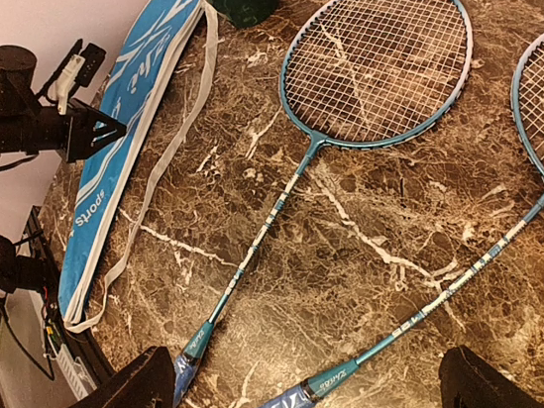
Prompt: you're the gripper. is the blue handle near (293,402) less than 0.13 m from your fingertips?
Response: nope

